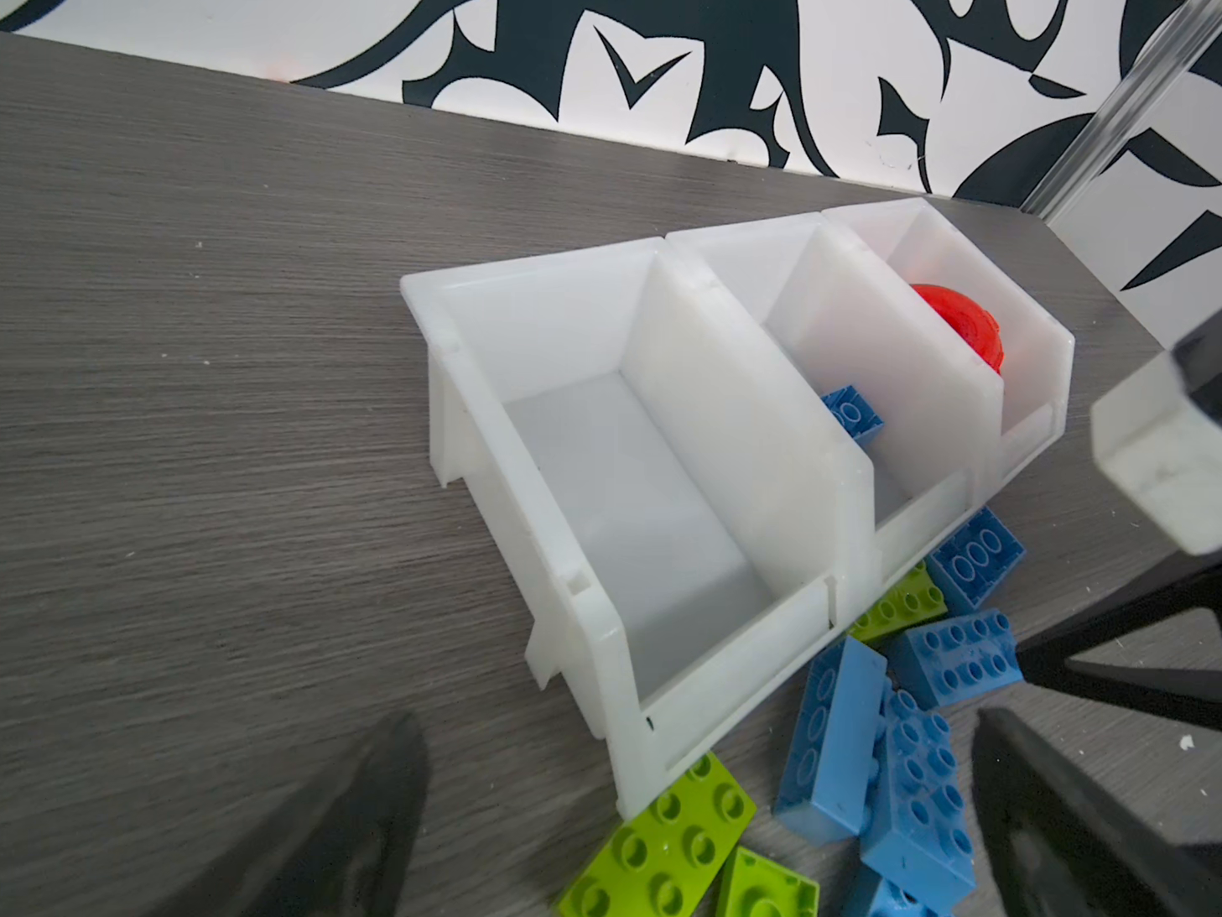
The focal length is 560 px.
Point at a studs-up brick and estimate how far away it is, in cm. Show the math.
Position in the image: (630, 902)
Endpoints: (619, 827), (702, 895)
Size in pixels = √((702 - 619)² + (895 - 827)²) = 107 px
True size ≈ 3.2 cm
Depth = focal length · true size / size in pixels = 560 · 3.2 / 107 = 16.7 cm
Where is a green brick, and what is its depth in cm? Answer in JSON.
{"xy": [769, 898], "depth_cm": 18.7}
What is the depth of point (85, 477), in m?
0.202
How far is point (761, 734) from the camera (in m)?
0.232
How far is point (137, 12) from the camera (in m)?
0.352
